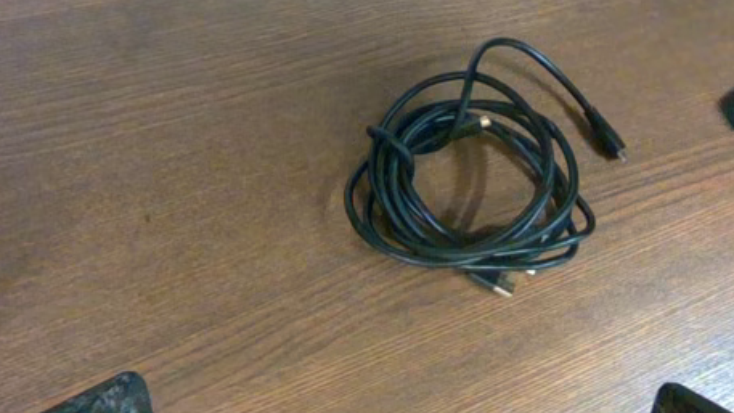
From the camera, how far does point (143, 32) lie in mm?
375

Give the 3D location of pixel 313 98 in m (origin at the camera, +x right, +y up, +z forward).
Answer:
(-0.036, 0.074, 0.368)

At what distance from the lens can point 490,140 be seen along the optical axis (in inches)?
14.52

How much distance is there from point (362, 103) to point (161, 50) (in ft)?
0.463

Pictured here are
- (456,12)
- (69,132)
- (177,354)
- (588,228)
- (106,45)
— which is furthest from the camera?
(456,12)

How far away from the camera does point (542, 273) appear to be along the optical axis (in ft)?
1.096

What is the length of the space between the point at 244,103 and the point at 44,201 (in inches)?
5.24

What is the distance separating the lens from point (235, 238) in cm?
32.5

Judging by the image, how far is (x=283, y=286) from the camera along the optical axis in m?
0.317

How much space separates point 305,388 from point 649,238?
0.253 meters

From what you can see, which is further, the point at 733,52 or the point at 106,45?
the point at 733,52

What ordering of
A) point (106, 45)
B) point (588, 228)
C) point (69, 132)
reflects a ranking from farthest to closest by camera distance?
point (106, 45) → point (69, 132) → point (588, 228)

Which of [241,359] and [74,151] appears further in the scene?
[74,151]

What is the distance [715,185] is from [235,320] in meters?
0.355

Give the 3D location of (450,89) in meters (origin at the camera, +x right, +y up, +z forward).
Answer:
(0.062, 0.086, 0.382)

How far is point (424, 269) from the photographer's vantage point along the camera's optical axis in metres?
0.329

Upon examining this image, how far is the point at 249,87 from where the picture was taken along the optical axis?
36.7 cm

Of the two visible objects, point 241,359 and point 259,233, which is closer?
point 241,359

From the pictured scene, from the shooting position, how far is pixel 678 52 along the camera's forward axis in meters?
0.419

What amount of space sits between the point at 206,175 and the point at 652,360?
310 mm

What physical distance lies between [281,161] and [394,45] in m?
0.126

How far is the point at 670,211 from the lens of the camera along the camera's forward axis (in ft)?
1.184

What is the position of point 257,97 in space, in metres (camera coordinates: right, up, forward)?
(-0.073, 0.074, 0.364)
